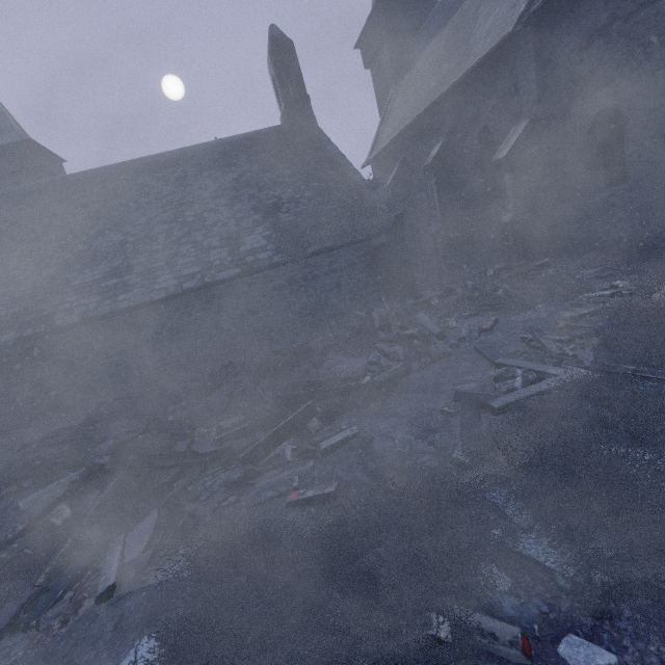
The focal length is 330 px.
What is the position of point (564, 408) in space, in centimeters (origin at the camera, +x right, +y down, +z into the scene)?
(287, 94, 411)

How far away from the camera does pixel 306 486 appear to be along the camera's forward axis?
14.2 ft

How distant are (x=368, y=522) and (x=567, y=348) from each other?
4.67 meters

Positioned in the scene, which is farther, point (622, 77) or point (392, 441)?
point (622, 77)

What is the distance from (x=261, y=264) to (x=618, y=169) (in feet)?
34.5

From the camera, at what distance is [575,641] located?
2.16 metres

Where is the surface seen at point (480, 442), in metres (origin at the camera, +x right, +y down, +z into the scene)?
(1.72, 1.27, 3.86)

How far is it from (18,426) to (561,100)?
19181 mm

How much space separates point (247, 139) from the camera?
15.9 meters

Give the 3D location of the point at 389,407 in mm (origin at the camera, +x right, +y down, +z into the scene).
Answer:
(975, 1297, 5727)

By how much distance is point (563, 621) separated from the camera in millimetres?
2316

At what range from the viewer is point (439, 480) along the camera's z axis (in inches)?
136

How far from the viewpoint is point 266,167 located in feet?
47.2

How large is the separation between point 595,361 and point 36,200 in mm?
20003

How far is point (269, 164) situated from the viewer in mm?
14508

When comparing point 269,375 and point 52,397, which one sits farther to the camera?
point 52,397

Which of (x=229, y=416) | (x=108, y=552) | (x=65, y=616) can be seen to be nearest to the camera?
(x=65, y=616)

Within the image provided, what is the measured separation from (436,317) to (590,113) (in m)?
6.78

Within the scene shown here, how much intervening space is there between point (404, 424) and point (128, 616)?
383 centimetres

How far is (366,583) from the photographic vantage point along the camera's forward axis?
2479 mm

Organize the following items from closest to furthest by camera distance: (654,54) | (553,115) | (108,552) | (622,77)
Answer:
1. (108,552)
2. (654,54)
3. (622,77)
4. (553,115)

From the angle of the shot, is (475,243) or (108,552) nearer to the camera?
(108,552)

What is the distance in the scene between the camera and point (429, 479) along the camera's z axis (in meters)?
3.46
